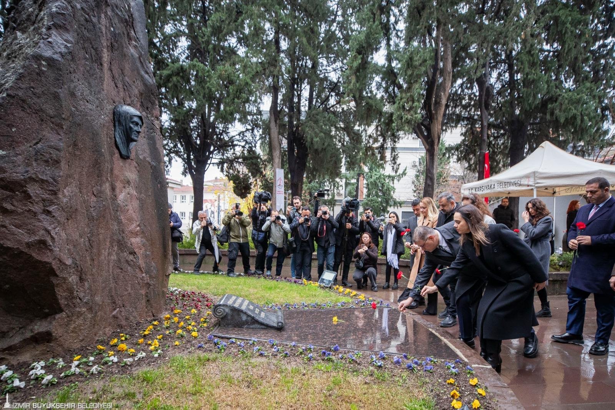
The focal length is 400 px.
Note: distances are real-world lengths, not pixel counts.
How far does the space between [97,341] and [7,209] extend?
1.40 m

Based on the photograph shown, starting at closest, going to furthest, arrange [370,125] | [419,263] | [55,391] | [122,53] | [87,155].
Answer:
[55,391], [87,155], [122,53], [419,263], [370,125]

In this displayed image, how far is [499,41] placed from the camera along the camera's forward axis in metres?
13.0

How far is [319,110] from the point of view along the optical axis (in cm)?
1560

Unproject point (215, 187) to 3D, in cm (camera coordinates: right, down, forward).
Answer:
(-1254, -245, 5428)

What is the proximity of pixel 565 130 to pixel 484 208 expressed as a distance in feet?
35.1

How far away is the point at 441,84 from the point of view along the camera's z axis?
45.0 feet

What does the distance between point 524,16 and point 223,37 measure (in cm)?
1039

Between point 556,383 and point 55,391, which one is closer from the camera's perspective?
point 55,391

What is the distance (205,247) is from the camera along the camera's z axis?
9.43 metres

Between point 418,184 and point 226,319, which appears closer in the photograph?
point 226,319

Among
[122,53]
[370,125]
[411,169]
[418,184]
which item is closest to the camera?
[122,53]

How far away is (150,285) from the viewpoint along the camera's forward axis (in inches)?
172

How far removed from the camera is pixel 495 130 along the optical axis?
16.4 metres

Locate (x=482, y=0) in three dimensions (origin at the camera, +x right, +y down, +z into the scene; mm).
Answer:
(6231, -7287, 14148)

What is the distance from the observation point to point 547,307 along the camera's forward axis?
6414mm

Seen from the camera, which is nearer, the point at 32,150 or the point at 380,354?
the point at 32,150

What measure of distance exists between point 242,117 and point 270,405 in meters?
12.8

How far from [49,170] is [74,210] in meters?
0.40

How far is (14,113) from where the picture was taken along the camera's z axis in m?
2.93

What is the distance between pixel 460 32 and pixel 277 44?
21.6ft

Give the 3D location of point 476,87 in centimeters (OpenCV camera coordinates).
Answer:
(704, -486, 1648)

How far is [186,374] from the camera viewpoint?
314cm
